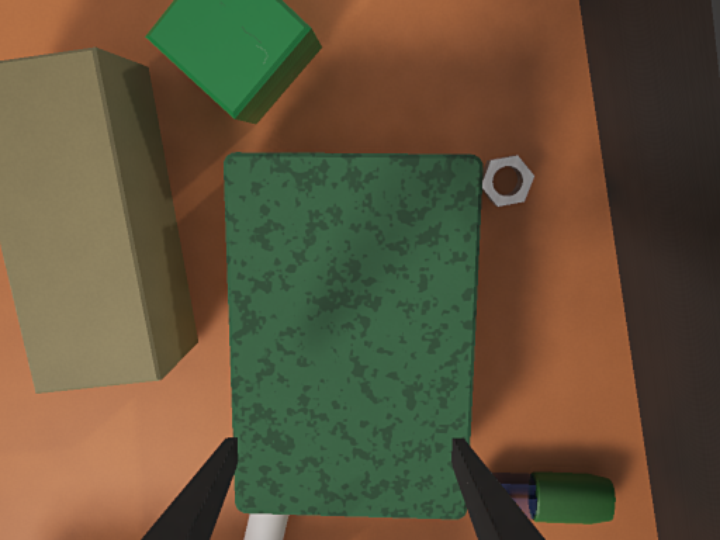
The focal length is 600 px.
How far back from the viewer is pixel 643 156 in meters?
0.143

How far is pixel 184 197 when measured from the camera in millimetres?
177

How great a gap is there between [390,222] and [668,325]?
7.4 cm

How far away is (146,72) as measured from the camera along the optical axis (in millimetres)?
168

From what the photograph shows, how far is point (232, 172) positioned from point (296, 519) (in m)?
0.117

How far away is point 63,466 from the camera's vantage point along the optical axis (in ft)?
0.639

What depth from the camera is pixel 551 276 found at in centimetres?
17.7

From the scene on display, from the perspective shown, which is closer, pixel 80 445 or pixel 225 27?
pixel 225 27

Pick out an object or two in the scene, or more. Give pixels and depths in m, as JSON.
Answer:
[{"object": "sponge", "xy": [352, 329], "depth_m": 0.150}, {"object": "block", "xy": [90, 222], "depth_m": 0.145}, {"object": "plug", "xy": [561, 497], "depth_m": 0.178}, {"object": "nut", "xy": [521, 186], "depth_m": 0.167}]

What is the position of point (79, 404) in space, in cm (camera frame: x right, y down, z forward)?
(-8.9, 4.3, 19.1)

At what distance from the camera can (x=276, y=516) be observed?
0.599ft

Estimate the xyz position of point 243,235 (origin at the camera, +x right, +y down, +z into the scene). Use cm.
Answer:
(-2.8, -0.8, 14.6)

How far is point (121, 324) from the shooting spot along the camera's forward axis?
15.0 centimetres

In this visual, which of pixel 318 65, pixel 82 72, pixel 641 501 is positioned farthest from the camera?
pixel 641 501

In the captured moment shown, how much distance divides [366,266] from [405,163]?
26mm

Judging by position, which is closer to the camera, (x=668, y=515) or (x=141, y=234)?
(x=141, y=234)

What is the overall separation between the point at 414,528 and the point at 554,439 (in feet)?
0.176

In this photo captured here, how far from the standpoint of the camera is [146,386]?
189 millimetres
